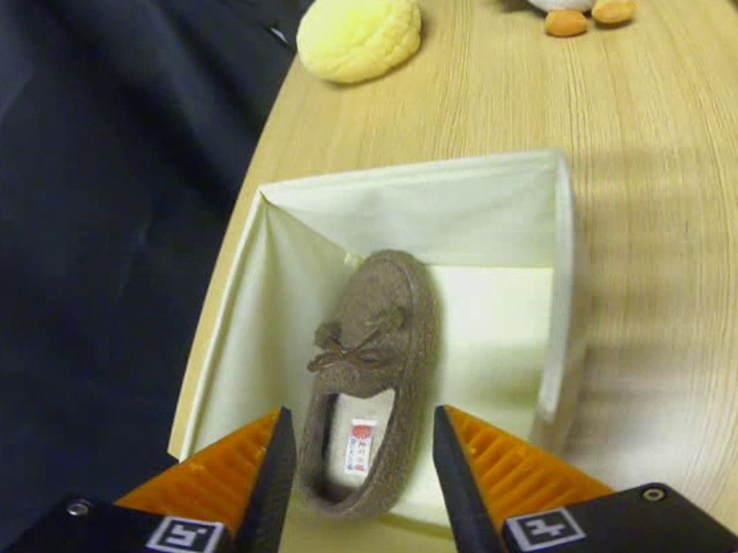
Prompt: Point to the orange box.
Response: I can't find the orange box in this picture.

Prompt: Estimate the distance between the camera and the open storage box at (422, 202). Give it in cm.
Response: About 25 centimetres.

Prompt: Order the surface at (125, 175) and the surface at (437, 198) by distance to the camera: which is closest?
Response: The surface at (437, 198).

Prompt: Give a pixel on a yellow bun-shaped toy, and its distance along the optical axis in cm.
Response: (360, 31), 42 centimetres

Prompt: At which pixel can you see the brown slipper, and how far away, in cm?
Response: (369, 366), 31 centimetres

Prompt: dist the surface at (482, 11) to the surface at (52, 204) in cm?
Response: About 82 centimetres.

